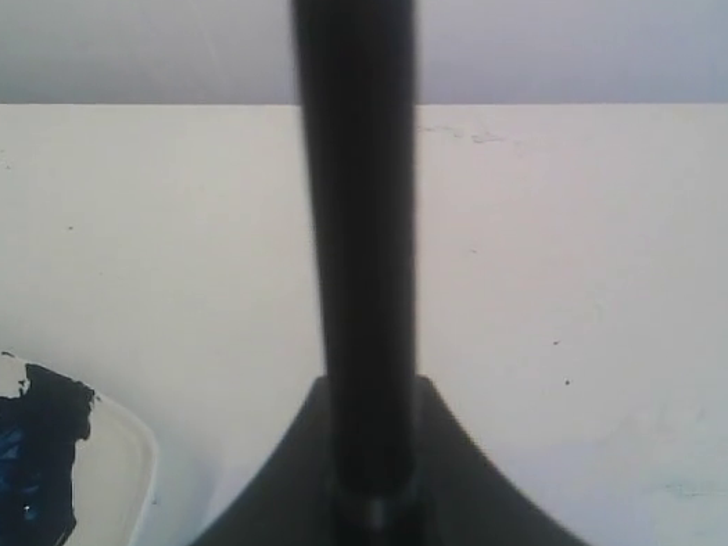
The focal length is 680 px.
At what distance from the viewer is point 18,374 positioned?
15.57 inches

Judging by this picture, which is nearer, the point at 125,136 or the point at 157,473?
the point at 157,473

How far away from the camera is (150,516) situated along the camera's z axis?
34.1 centimetres

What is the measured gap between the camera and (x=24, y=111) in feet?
2.01

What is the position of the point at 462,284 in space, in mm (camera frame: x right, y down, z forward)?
(56, 7, 386)

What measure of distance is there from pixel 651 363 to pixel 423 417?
0.27 meters

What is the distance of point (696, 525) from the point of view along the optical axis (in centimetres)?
28.5

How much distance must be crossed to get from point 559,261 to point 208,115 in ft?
1.02

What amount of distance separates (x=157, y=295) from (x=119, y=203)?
0.11 m

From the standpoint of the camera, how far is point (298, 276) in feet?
1.37

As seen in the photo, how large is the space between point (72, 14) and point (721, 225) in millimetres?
565

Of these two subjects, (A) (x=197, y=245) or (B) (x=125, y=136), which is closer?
(A) (x=197, y=245)

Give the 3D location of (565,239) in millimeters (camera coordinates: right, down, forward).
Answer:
(114, -19, 389)

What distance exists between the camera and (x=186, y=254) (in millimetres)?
451

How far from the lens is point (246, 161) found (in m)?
0.50

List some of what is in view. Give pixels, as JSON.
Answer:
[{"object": "brush", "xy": [350, 225]}]

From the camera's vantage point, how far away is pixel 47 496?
0.35 m

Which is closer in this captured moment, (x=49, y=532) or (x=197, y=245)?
(x=49, y=532)
